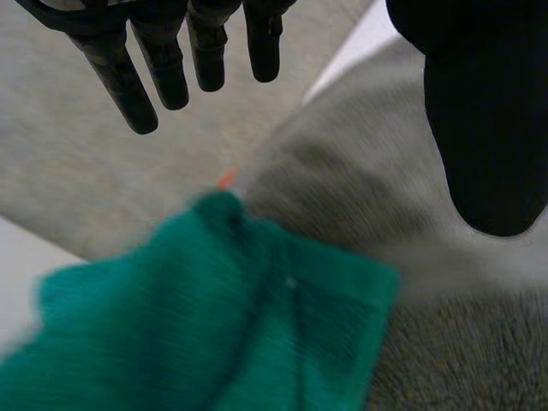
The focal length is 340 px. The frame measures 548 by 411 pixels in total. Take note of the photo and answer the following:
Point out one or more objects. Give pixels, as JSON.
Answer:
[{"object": "green cloth", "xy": [214, 325]}, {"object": "grey cloth", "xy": [360, 197]}]

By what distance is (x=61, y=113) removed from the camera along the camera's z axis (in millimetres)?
443

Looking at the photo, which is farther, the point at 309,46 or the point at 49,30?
the point at 309,46

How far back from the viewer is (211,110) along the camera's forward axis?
0.509 meters

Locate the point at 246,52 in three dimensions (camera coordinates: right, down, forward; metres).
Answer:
(-0.044, -0.237, 0.509)

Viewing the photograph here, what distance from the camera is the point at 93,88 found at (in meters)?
0.449

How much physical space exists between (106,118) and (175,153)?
10.2 centimetres

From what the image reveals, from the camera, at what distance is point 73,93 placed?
0.442m

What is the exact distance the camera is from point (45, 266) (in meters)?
0.408

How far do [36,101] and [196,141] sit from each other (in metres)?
0.209

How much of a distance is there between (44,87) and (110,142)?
0.100 metres

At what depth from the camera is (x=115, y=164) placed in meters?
0.478

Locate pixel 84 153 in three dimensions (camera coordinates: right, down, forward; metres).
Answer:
(-0.263, -0.076, 0.462)

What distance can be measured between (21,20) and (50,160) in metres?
0.171

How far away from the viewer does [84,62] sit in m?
0.439

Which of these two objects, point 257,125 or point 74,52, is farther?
point 257,125

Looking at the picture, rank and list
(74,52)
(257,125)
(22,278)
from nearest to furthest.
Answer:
1. (22,278)
2. (74,52)
3. (257,125)

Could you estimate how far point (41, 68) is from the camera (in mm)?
425
